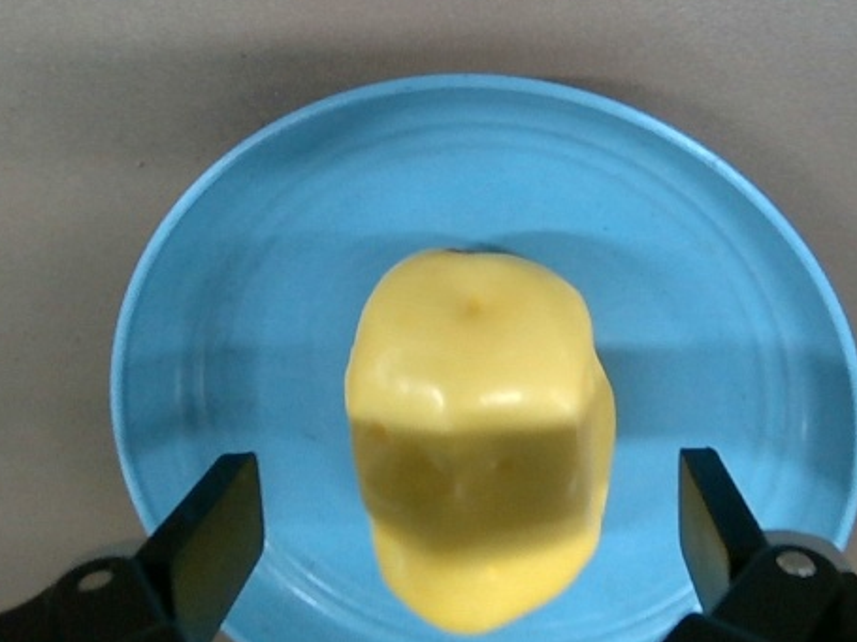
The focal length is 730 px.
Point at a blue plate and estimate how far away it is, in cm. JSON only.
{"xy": [707, 253], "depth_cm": 18.9}
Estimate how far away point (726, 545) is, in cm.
11.7
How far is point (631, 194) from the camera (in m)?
0.19
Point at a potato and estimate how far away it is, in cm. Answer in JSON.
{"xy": [473, 409], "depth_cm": 16.6}
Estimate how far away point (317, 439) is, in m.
0.21
